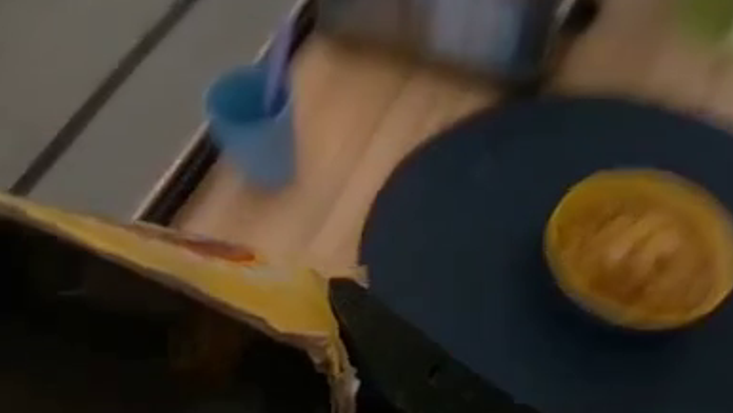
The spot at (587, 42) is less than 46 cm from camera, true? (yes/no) No.
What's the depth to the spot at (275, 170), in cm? Approx. 55.2 cm.
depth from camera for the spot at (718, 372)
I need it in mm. Approx. 475 mm.
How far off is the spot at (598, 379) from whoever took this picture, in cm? Approx. 47.4 cm.
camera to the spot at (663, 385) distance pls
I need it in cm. Approx. 47.1 cm.
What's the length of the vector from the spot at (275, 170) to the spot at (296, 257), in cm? Approx. 8.1 cm.
